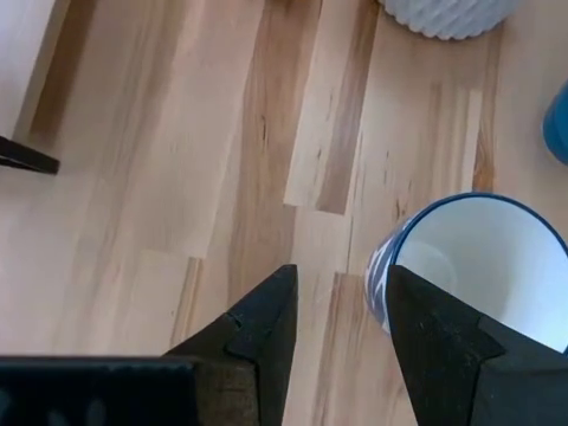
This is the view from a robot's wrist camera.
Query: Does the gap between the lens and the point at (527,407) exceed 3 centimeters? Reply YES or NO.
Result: YES
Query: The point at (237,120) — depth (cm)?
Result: 28.2 centimeters
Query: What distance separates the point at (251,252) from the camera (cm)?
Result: 26.6 centimeters
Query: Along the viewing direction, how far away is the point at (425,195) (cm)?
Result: 26.9 centimeters
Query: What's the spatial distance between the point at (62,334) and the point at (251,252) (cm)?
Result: 13.5 centimeters
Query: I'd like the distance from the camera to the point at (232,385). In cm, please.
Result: 4.6 centimeters
